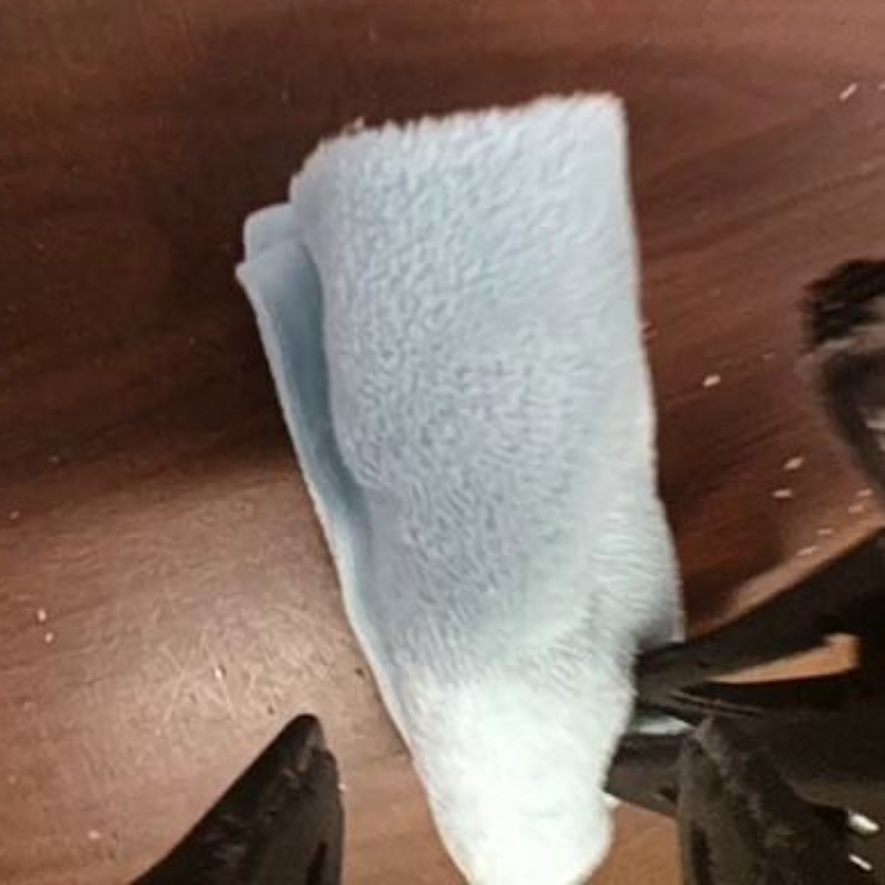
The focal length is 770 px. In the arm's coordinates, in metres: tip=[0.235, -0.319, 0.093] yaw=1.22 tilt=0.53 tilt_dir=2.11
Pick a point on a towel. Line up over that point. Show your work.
Towel: pixel (440, 280)
Spot straight below the gripper: (444, 666)
Error right in the picture ≈ 0.000 m
Error up in the picture ≈ 0.064 m
Picture right, in the arm's axes = (cos(yaw), sin(yaw)) = (cos(1.22), sin(1.22)) = (0.344, 0.939)
Picture up, in the arm's axes = (-sin(yaw), cos(yaw)) = (-0.939, 0.344)
Move = error right × picture right + error up × picture up = 0.000 × (0.344, 0.939) + 0.064 × (-0.939, 0.344) = (-0.060, 0.022) m
New position = tip + move = (0.235, -0.319) + (-0.060, 0.022) = (0.175, -0.297) m
Distance to move = √((-0.060)² + 0.022²) = 0.064 m
Already lined up (within 0.02 m)? 0.064 ≥ 0.02, so no
